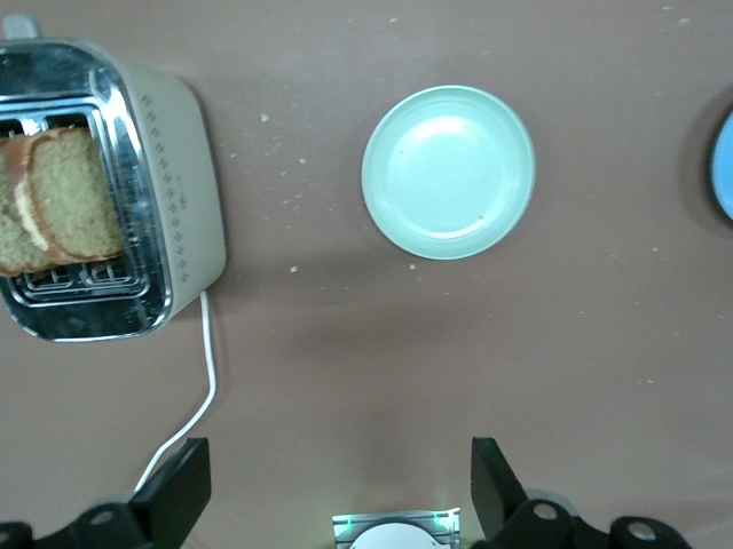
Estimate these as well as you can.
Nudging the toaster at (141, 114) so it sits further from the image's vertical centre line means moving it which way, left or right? Left.
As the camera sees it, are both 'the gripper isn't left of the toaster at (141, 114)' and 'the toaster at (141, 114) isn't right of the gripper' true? Yes.
